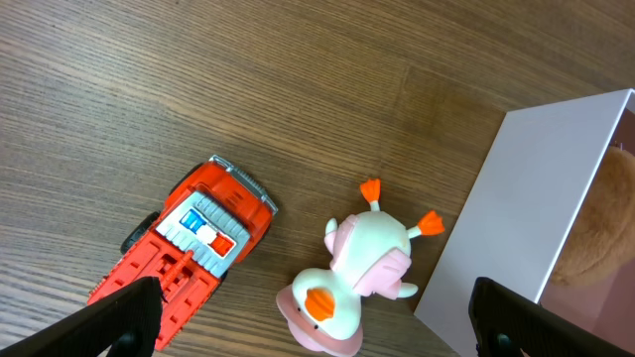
From the fingertips, how far forward (along the gripper axis) is the red toy truck?
(A) 58mm (B) 113mm
A
Tell me how much farther the gripper must advance to line up with the pink-and-white duck toy.
(A) 66mm (B) 98mm
B
With 50mm more along my pointing direction, would I still be short of the brown plush?
(A) No (B) Yes
B
Should the end effector go left or right so it's aligned with the red toy truck?
(A) right (B) left
B
Figure out whether the brown plush lies left or right of the hand.
(A) left (B) right
B
